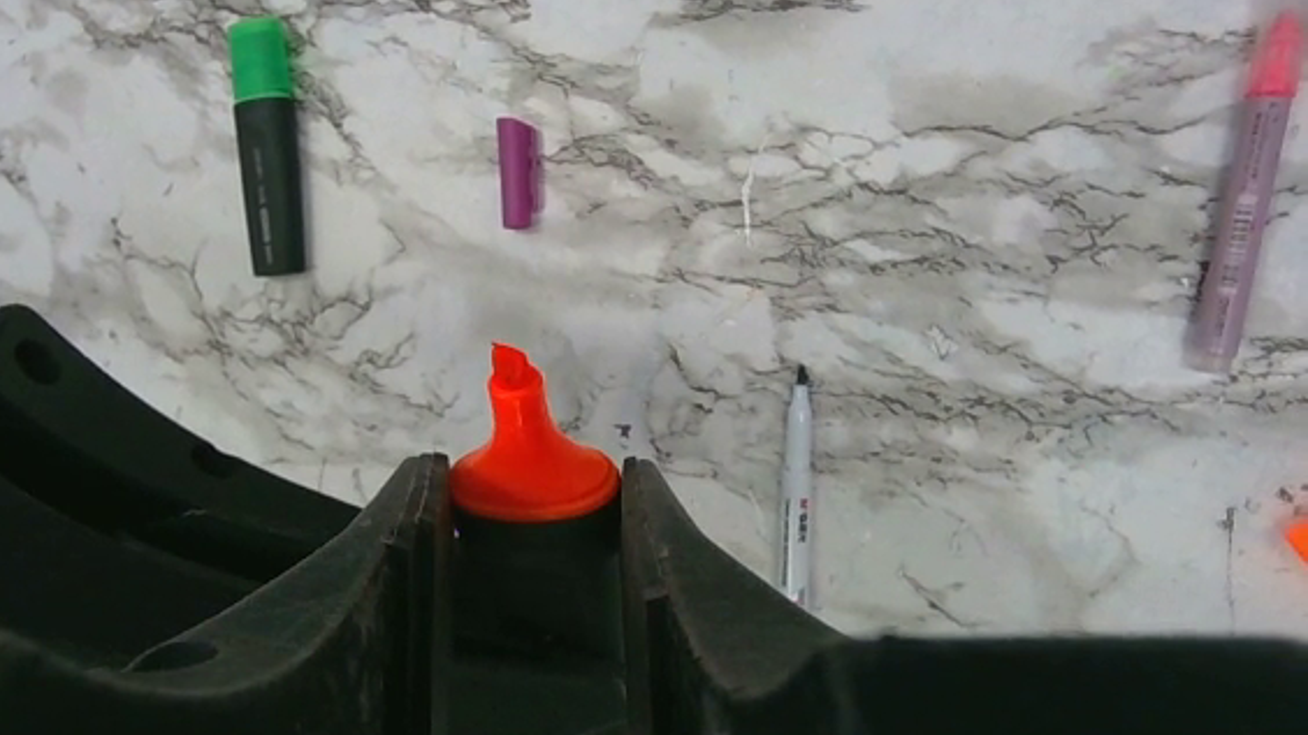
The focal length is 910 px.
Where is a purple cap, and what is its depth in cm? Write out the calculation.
Location: (516, 135)
Edges: (517, 120), (522, 227)
Size in the image = √((522 − 517)² + (227 − 120)²) = 107 px
Physical size ≈ 4.0 cm
Depth = focal length × physical size ÷ size in the image = 910 × 4.0 ÷ 107 = 34.0 cm
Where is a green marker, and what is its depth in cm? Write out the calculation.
Location: (258, 38)
Edges: (256, 17), (279, 273)
Size in the image = √((279 − 256)² + (273 − 17)²) = 257 px
Physical size ≈ 10.7 cm
Depth = focal length × physical size ÷ size in the image = 910 × 10.7 ÷ 257 = 37.9 cm
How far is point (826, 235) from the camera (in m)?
0.31
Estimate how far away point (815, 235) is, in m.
0.32
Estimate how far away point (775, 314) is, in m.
0.32
